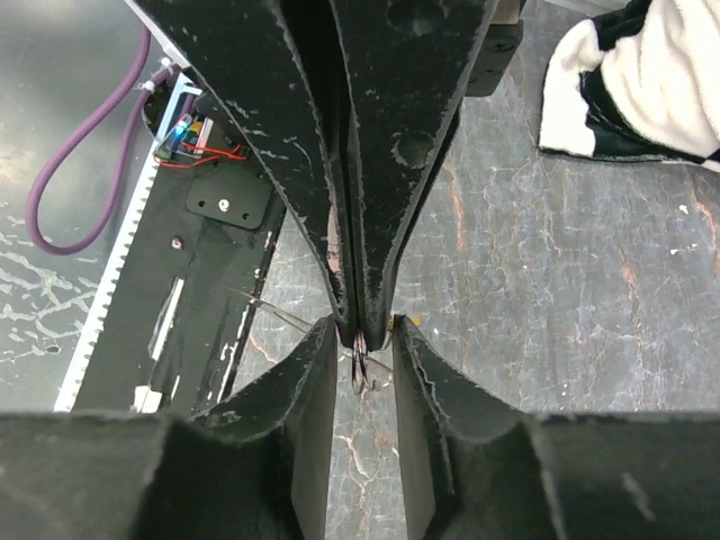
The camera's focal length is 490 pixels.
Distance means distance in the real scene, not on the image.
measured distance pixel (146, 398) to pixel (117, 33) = 338 millimeters.
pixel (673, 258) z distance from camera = 473 millimeters.
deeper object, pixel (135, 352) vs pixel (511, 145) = Pixel (511, 145).
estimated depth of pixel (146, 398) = 408 millimeters.
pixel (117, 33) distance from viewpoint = 459 millimeters.
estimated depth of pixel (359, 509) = 410 millimeters.
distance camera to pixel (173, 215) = 433 millimeters.
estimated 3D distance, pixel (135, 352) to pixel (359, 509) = 231 millimeters.
